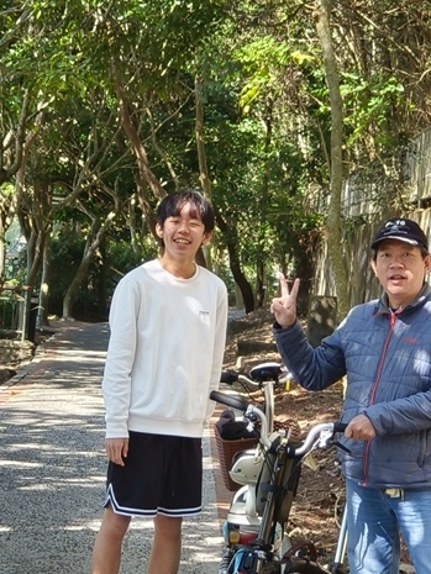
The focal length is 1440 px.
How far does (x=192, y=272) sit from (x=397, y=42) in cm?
1479

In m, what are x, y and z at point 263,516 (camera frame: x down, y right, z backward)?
(0.86, 0.18, -5.45)

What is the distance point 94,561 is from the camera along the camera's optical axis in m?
5.88

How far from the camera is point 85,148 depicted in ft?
119

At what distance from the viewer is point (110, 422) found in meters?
5.76

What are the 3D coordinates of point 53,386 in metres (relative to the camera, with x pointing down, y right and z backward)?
(1.33, -2.16, -19.18)

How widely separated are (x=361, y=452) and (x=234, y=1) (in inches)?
584

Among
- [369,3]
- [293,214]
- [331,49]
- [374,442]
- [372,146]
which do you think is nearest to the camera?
[374,442]

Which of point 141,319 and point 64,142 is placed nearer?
point 141,319

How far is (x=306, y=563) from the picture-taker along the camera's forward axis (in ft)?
18.4

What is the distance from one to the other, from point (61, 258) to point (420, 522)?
4440cm

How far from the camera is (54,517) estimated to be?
917 cm

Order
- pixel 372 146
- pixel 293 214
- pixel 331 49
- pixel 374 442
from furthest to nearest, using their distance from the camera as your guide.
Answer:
pixel 293 214
pixel 372 146
pixel 331 49
pixel 374 442

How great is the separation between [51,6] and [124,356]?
41.9ft

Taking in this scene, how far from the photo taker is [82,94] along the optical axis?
72.6 ft

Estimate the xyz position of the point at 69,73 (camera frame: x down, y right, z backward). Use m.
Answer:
(-2.76, -1.88, -18.44)

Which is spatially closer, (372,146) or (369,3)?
(369,3)

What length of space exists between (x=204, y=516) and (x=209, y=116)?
2433 centimetres

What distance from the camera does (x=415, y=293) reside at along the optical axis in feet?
17.6

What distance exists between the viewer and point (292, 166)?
3147cm

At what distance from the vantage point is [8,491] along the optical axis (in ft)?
32.9

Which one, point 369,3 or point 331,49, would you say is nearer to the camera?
point 331,49

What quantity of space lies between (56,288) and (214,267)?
5799 millimetres
